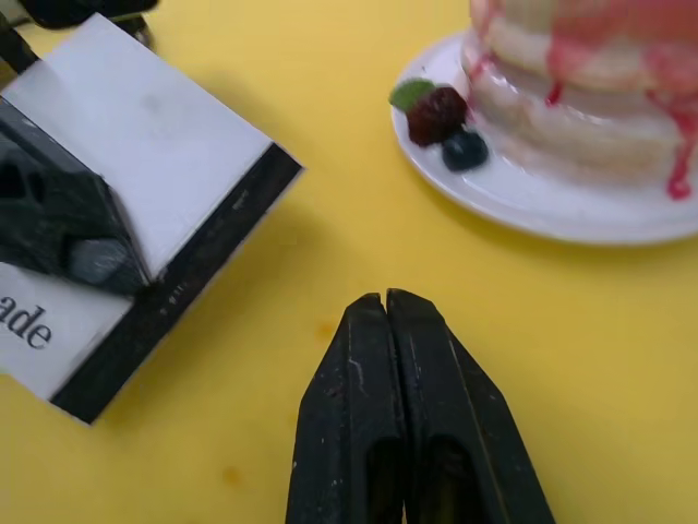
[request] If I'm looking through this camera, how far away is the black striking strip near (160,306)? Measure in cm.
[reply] I'd estimate 10.4 cm.
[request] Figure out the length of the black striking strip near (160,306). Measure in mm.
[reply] 82 mm.
